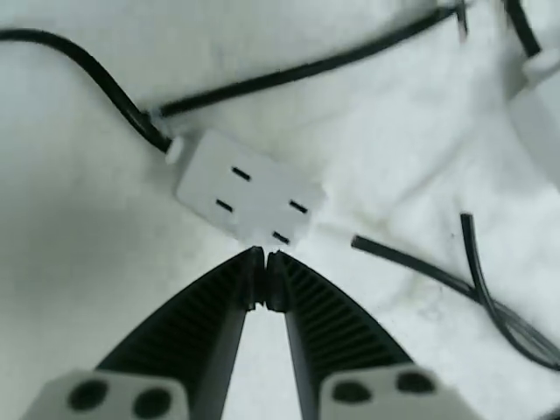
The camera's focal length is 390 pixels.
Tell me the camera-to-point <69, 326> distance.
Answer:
0.157 meters
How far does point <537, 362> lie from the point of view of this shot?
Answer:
0.170 meters
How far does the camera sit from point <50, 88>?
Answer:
0.140 meters
